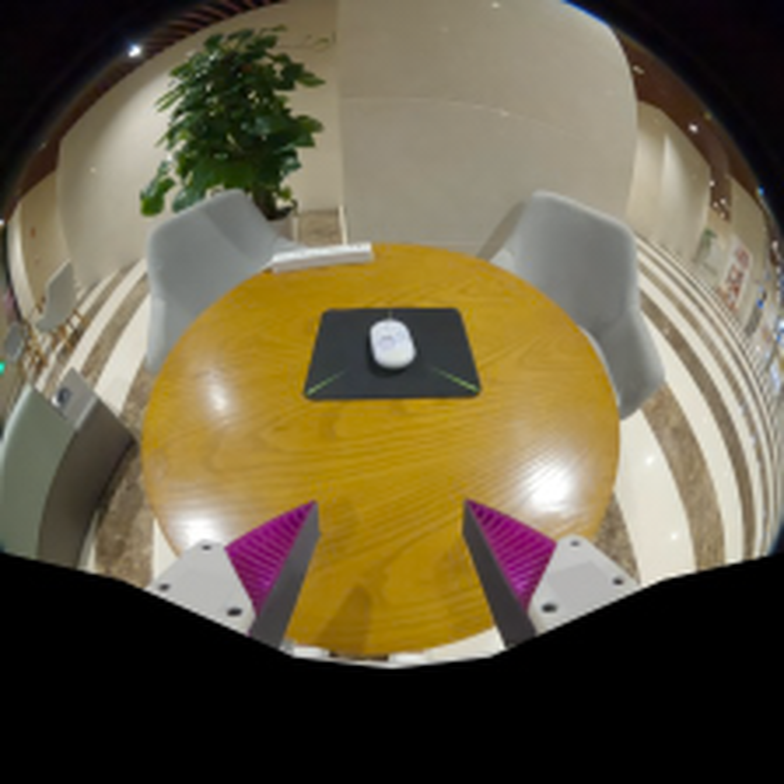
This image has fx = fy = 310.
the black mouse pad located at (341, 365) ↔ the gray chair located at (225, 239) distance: 100.7 centimetres
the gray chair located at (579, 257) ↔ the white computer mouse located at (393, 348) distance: 98.3 centimetres
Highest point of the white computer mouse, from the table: 3.0 centimetres
